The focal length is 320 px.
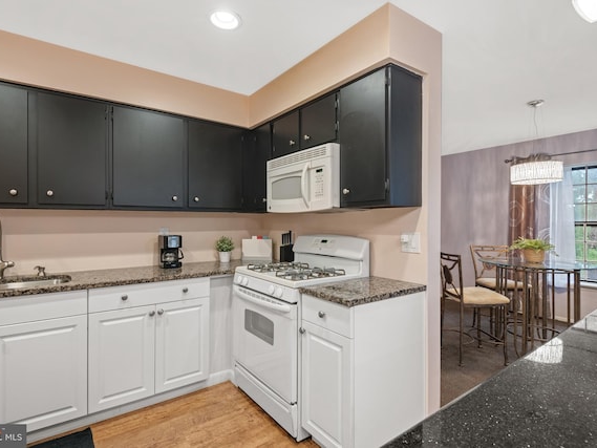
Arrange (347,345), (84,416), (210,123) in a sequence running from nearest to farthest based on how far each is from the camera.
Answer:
(347,345)
(84,416)
(210,123)

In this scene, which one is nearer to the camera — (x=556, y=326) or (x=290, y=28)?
(x=290, y=28)

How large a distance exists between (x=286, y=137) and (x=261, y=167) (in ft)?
1.44

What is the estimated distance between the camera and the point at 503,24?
6.49 feet

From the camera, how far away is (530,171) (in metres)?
3.42

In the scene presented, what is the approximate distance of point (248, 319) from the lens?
7.74 ft

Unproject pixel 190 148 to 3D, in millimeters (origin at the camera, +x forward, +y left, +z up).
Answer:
(2753, 941, 656)

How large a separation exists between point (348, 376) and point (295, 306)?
0.49m

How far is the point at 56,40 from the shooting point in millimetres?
2140

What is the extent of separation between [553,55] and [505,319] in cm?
237

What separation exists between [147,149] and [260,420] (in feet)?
7.13

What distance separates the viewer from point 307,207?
2.28 metres

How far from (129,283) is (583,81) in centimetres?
389

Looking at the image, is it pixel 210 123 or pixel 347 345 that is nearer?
pixel 347 345

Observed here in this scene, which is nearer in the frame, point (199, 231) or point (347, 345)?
point (347, 345)

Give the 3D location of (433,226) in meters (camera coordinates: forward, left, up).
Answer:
(2.00, -0.83, -0.01)

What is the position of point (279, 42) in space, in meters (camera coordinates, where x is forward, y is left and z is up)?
(2.18, 0.13, 1.24)

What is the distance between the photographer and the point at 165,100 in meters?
2.64

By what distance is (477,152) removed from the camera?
515 cm

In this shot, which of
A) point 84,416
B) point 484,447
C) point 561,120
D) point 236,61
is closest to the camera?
point 484,447

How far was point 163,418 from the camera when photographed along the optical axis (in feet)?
6.96

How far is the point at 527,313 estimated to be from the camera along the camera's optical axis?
328 cm

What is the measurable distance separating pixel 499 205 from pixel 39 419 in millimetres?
5603
